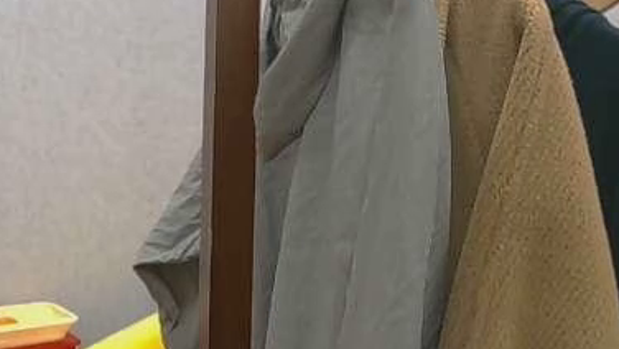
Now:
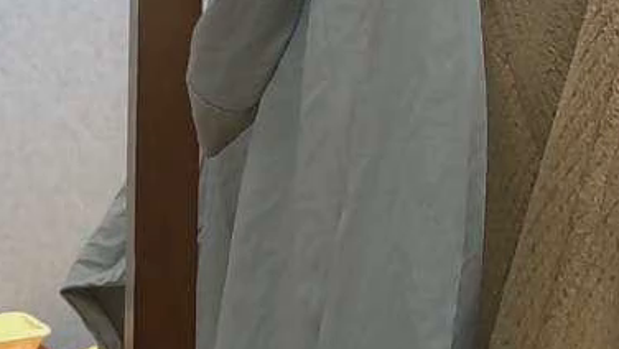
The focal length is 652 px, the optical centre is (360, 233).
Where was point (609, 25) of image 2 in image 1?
[524, 87]
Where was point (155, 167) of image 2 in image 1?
[225, 170]
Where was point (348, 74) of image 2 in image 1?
[366, 115]
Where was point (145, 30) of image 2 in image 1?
[219, 74]
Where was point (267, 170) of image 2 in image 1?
[310, 173]
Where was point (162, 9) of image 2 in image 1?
[231, 59]
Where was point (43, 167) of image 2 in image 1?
[68, 168]
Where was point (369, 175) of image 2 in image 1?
[381, 176]
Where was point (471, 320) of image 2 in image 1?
[442, 264]
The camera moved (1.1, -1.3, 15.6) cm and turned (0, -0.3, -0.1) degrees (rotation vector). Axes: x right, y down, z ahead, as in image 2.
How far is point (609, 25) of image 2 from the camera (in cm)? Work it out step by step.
Match in image 1: (524, 87)
Lens distortion: small
Without the rotation = (524, 87) rotated by (0, 0.3, 0.1) degrees = (528, 87)
Parallax in x = 528 - 609 = -81 px
Pixels from centre = 528 - 360 = 168 px
Depth = (focal length · move right - pixels from centre · move ahead) / parallax = (652 · 1.1 - 168 · 15.6) / (-81) = (717.2 - 2620.8) / (-81) = -1903.6 / (-81) = 23.5 cm
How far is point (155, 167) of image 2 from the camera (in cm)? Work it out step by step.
Match in image 1: (225, 170)
Lens distortion: small
Without the rotation = (225, 170) rotated by (0, 0.3, 0.1) degrees = (229, 170)
Parallax in x = 229 - 155 = 74 px
Pixels from centre = 229 - 360 = -131 px
Depth = (focal length · move right - pixels from centre · move ahead) / parallax = (652 · 1.1 - (-131) · 15.6) / 74 = (717.2 - (-2043.6)) / 74 = 2760.8 / 74 = 37.3 cm
